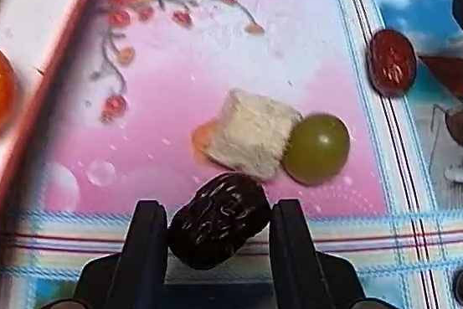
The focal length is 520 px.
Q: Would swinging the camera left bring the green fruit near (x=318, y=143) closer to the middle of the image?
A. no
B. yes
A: A
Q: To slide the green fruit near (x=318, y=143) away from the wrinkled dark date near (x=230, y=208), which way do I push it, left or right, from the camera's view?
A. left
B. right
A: B
